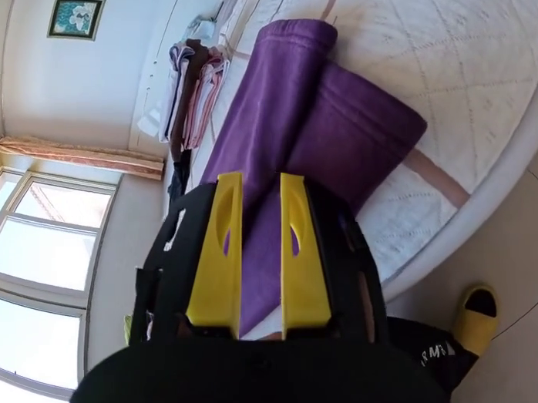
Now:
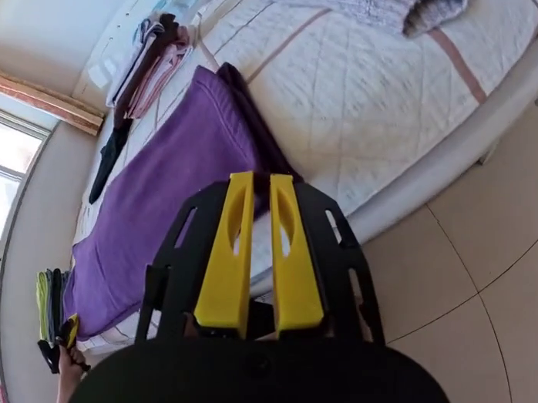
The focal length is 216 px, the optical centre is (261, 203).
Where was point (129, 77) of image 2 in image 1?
[175, 107]
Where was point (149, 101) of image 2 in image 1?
[201, 127]
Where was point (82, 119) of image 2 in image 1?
[144, 167]
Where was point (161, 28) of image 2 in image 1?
[191, 51]
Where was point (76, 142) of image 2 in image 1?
[143, 190]
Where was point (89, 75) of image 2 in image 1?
[138, 127]
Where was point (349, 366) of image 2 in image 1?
on the gripper
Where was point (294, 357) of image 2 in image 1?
on the gripper
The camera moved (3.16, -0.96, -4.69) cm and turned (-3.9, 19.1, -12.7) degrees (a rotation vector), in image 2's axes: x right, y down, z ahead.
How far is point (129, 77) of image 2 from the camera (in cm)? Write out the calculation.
In image 1: (175, 107)
Lens distortion: too large to triangulate
Estimated depth ≈ 40.3 cm
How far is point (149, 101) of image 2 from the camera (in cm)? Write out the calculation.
In image 1: (201, 127)
Lens distortion: too large to triangulate
Estimated depth ≈ 47.6 cm
